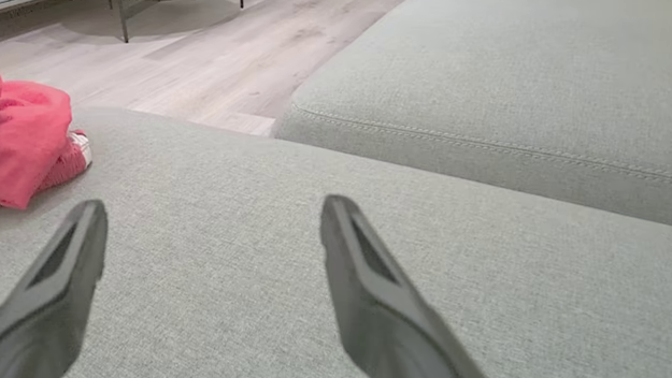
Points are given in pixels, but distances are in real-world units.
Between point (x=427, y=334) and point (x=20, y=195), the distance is 36 cm.
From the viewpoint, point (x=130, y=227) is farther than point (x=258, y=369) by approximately 9 cm.
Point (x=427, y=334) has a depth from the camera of 8 cm.
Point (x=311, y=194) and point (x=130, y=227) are 13 cm apart.
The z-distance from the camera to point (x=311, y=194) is 40 cm.
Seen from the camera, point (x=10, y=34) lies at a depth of 217 cm.
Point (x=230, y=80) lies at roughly 167 cm from the camera.
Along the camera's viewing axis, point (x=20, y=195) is 34 cm out.
